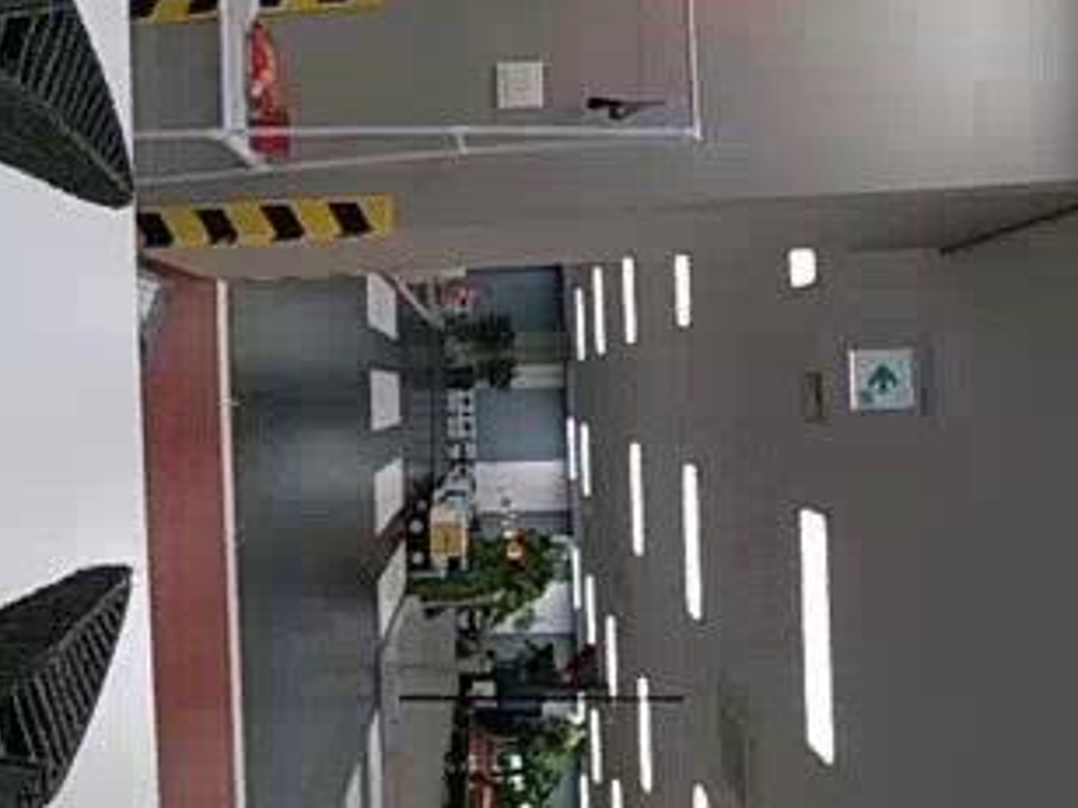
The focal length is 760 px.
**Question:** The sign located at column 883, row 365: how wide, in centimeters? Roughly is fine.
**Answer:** 23cm

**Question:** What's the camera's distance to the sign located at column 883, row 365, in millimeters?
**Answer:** 2813mm

